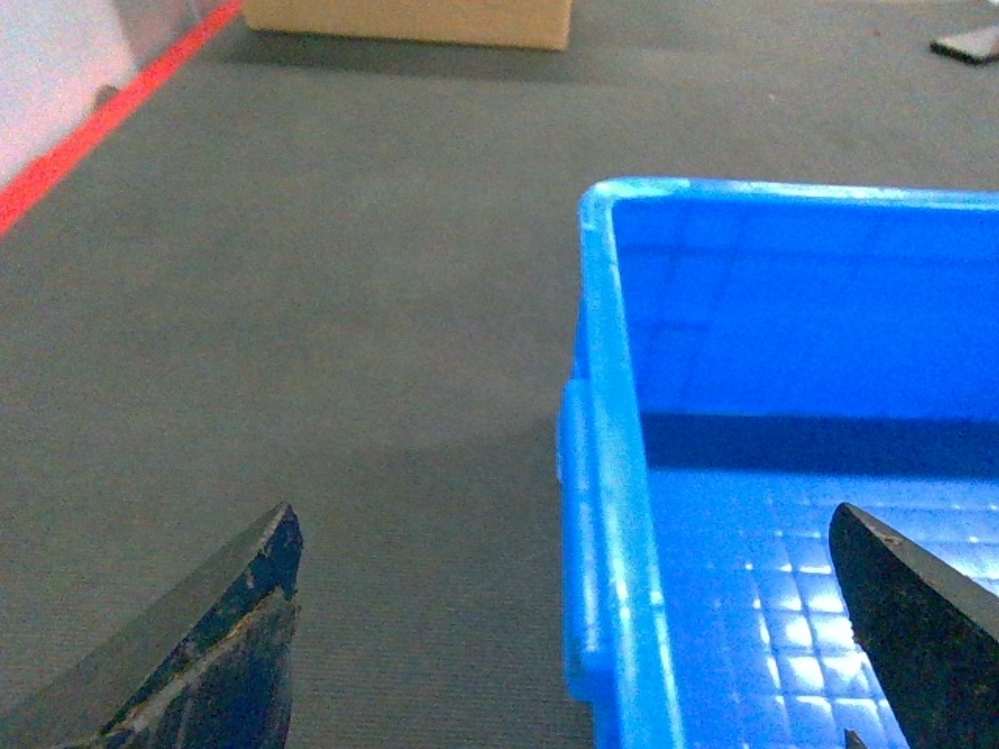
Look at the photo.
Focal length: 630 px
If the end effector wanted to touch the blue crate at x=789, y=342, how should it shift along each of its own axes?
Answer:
Right by 14.8 cm, down by 8.8 cm, forward by 24.4 cm
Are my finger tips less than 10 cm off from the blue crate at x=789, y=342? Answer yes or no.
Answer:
No
